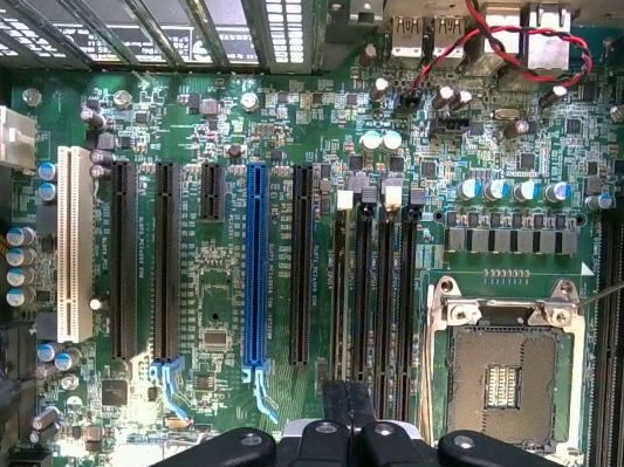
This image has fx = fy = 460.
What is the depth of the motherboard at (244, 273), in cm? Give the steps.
True size ≈ 27.1 cm
Edges: (14, 288), (605, 252)
Size in the image = √((605 - 14)² + (288 - 252)²) = 592 px
Distance from the camera = focal length · true size / size in the image = 460 · 27.1 / 592 = 21.1 cm
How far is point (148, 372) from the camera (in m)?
0.213
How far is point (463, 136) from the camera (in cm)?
21.0
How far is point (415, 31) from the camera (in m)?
0.191
